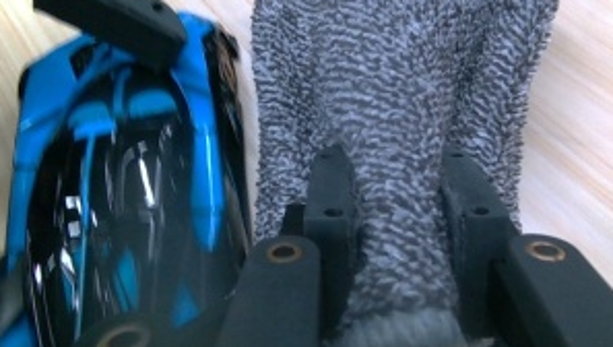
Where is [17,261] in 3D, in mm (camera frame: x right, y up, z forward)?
(-74, -22, 124)

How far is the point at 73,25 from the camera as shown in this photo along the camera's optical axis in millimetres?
134

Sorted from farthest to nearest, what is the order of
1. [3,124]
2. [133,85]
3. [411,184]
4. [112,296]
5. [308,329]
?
[3,124]
[133,85]
[112,296]
[411,184]
[308,329]

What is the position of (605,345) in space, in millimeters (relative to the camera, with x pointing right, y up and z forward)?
(32, -18, 45)

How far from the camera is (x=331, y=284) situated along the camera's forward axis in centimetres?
6.8

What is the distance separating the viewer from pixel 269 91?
102 millimetres

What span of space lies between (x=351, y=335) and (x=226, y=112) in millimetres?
88

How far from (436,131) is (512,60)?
27 millimetres

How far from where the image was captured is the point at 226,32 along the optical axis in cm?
16.8

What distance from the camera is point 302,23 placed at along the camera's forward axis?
9.8 cm

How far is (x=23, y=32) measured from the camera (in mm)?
198

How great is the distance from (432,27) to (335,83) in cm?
2.2

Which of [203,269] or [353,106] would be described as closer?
[353,106]

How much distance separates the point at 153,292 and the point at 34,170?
5.7 cm

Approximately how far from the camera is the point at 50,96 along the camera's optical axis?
0.490 feet

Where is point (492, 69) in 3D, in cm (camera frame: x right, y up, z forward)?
(3.9, 2.2, 8.9)

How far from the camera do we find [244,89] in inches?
6.53

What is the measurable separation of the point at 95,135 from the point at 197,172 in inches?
1.11

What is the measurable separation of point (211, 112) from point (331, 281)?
0.08m

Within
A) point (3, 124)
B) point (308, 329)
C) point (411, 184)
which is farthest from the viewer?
point (3, 124)

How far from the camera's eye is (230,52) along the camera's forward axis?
15.6 cm

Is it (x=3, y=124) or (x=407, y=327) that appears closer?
(x=407, y=327)

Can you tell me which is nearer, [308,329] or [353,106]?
[308,329]
